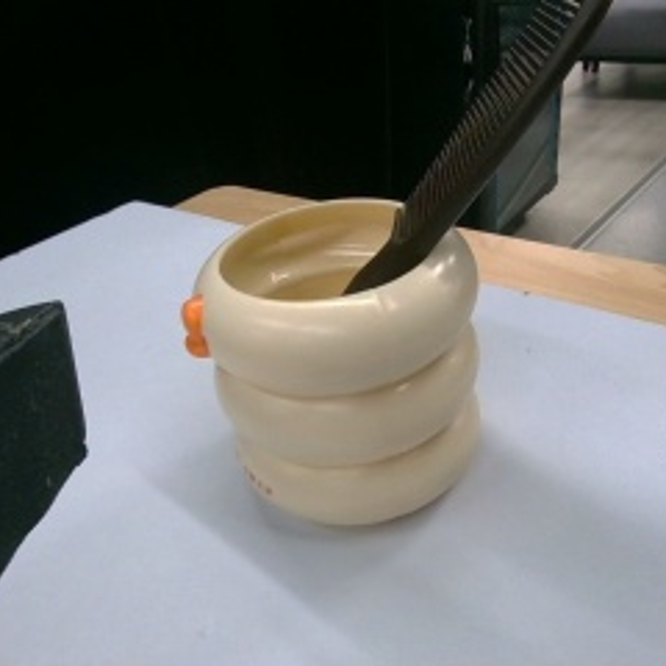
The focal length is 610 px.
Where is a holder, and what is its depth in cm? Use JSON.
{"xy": [351, 376], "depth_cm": 18.7}
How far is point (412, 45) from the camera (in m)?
1.313
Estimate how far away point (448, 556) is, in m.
0.218
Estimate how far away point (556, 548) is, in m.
0.215
